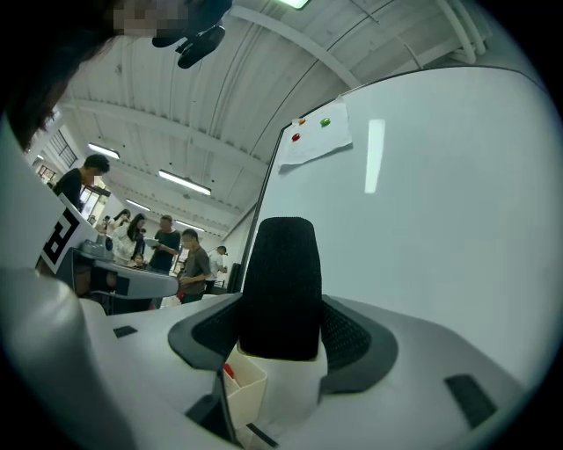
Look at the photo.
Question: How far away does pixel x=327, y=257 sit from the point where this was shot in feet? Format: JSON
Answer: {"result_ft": 0.5}

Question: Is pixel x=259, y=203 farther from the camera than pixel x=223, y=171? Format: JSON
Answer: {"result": false}

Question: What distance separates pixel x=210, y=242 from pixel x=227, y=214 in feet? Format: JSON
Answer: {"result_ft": 7.6}

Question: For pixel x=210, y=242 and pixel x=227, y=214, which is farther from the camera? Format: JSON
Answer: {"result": "pixel x=210, y=242"}

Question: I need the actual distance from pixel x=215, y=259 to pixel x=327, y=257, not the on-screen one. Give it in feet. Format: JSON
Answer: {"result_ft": 12.1}

